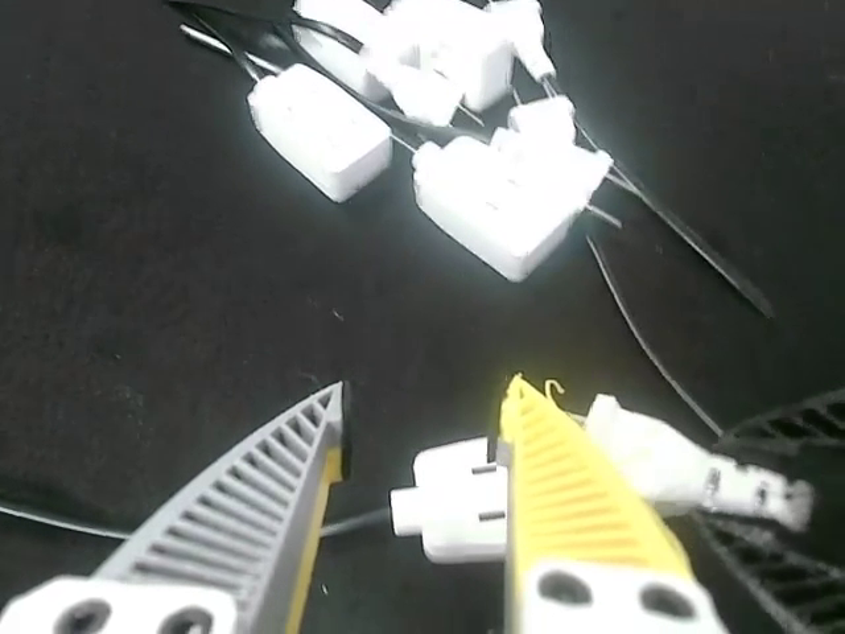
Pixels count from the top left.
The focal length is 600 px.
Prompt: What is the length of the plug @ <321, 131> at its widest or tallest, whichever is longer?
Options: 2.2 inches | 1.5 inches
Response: 2.2 inches

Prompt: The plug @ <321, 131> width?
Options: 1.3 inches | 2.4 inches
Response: 1.3 inches

